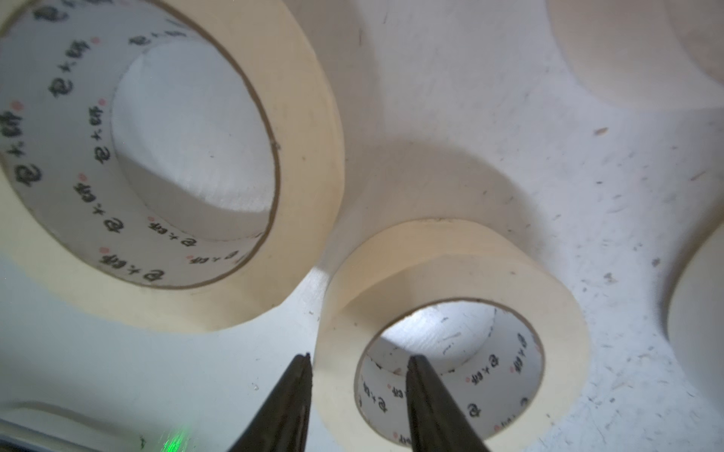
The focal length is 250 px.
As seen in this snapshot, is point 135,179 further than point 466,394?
No

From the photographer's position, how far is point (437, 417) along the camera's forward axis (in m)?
0.065

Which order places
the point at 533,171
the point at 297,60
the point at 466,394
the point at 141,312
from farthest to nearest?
the point at 466,394 > the point at 533,171 > the point at 141,312 > the point at 297,60

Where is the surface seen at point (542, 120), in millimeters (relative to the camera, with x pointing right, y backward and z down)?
(76, -106, -41)

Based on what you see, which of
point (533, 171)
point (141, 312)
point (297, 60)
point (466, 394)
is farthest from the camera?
point (466, 394)

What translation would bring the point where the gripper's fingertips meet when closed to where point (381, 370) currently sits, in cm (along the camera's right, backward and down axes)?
(1.2, -5.1, 2.9)

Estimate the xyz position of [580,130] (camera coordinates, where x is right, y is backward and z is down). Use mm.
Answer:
(94, -108, -38)

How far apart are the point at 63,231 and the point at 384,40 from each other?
4.98 inches

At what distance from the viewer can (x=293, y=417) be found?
0.236ft

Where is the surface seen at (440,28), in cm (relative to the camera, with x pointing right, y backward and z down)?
(3.0, -9.5, -6.9)

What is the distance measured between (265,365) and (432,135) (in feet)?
0.478

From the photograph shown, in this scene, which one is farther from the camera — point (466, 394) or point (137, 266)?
point (466, 394)

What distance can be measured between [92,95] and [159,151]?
0.025 m

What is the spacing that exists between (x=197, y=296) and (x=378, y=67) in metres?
0.104

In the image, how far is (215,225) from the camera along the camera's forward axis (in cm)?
11.7

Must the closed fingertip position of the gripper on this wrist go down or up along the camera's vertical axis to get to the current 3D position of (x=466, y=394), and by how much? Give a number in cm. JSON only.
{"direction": "down", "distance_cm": 3.5}

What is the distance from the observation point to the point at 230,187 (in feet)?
0.366

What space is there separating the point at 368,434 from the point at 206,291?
0.300ft

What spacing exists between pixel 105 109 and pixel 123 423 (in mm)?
177

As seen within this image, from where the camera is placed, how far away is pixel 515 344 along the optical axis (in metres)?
0.121

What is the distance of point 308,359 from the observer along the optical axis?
90mm

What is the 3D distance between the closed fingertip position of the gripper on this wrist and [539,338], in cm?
7.0

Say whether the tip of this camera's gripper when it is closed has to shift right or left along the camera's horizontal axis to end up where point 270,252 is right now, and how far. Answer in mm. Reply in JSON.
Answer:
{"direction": "left", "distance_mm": 30}

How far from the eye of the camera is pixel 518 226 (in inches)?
4.77

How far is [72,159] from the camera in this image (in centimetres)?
8.9

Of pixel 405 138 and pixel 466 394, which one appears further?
pixel 466 394

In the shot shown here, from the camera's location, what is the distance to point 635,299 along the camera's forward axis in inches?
5.39
